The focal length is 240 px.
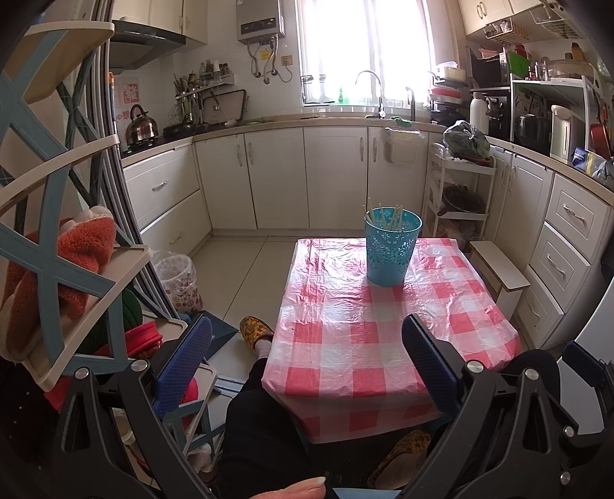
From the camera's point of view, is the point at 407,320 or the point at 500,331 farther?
the point at 500,331

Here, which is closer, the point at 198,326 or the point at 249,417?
the point at 198,326

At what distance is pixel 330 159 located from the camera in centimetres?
130.9

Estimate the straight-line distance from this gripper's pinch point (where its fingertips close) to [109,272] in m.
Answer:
0.279

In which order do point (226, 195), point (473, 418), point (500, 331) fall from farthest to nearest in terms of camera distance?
1. point (226, 195)
2. point (500, 331)
3. point (473, 418)

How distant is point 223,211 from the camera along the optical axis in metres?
1.597

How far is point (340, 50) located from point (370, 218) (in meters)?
1.726

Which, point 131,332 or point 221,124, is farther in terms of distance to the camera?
point 221,124

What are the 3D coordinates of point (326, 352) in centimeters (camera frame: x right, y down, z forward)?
(3.8, 18.7, 40.0)

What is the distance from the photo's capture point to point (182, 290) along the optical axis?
94.1cm

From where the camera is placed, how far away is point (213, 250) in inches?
62.01

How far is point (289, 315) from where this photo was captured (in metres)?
0.482

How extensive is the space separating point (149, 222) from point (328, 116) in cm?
140.8

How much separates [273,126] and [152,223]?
87.4 centimetres

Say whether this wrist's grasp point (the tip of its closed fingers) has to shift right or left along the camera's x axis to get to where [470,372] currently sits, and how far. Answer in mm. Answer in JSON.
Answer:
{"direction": "right", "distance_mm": 58}

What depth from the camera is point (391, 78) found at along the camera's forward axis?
1.434m

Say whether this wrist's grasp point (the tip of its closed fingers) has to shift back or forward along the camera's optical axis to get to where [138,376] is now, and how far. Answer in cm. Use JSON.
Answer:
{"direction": "back", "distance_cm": 7.3}

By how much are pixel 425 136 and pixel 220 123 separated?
1.486m

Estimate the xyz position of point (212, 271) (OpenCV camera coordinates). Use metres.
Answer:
(-0.574, 0.136, 1.368)

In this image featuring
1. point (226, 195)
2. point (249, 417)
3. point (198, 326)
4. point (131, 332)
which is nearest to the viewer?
point (198, 326)

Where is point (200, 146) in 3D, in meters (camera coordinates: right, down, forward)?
(-0.694, -0.680, 1.347)

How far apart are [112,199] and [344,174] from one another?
3.999 ft

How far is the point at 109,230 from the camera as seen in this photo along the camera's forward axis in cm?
22.4

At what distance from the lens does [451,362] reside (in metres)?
0.069

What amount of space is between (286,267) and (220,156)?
0.833 m

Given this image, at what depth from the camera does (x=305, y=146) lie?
50.71 inches

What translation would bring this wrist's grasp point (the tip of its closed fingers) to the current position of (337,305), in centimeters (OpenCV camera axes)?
(7.0, 8.9, 37.4)
